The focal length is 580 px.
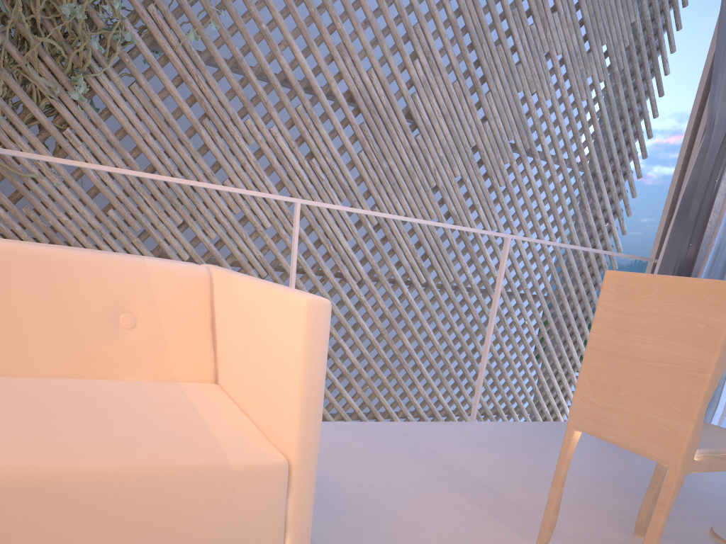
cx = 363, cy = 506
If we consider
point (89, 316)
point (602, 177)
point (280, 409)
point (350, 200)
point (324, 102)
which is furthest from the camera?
point (602, 177)

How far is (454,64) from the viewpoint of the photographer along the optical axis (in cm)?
288

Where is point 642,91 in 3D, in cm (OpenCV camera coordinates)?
(169, -251, 353)

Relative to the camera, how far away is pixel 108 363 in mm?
749

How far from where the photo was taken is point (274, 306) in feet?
1.86

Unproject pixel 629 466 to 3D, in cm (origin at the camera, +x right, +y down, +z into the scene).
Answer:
(65, -10, 142)

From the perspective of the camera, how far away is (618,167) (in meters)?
3.66

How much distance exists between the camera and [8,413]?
1.76 feet

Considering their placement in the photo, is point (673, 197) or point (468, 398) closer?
point (673, 197)

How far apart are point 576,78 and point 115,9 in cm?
246

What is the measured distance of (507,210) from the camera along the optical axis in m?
3.36

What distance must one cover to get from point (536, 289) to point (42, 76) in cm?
278

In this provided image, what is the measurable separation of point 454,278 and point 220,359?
2.90 metres

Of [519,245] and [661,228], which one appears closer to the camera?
[661,228]

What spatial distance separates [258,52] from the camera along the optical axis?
2.43 meters

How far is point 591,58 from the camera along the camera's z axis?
10.7ft

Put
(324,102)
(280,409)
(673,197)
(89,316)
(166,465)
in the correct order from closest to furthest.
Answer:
(166,465)
(280,409)
(89,316)
(673,197)
(324,102)

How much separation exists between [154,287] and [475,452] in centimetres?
82

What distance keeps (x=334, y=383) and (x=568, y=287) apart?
71.4 inches

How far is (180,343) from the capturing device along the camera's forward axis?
79cm

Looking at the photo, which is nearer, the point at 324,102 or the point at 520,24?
the point at 324,102

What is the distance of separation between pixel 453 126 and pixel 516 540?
2886 mm

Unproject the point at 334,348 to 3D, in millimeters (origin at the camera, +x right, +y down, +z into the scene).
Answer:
(-158, -868, 3213)
